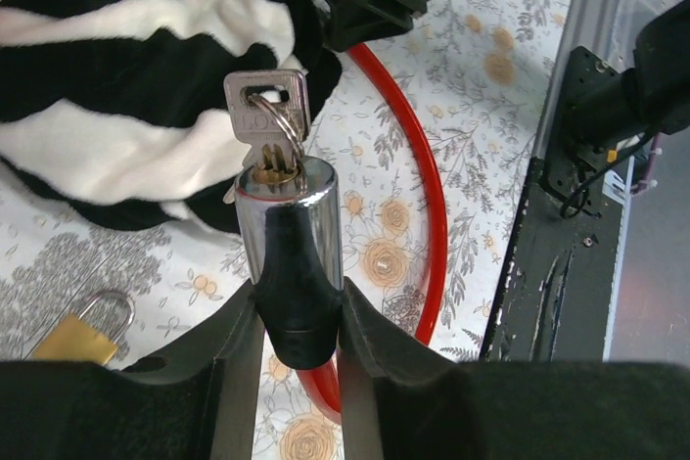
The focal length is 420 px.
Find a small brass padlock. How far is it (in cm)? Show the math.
Position in the image: (72, 342)
Opposite edges: (67, 314), (111, 357)
Span in the image = sqrt((111 - 67)^2 + (357 - 314)^2) = 62 px
Real span: about 3.7 cm
Depth = focal length * real span / span in the image = 420 * 3.7 / 62 = 25.1 cm
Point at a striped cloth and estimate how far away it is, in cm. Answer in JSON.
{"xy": [93, 68], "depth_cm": 20.6}
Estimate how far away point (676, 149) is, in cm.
50.6
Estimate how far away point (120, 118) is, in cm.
22.0
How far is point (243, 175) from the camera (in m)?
0.10
